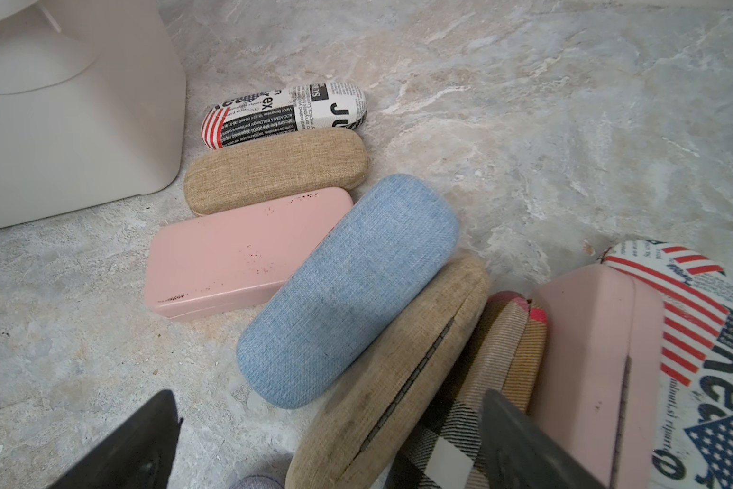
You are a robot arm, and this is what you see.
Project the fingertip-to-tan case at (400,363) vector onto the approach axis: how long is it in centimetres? 5.2
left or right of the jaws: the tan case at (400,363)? right
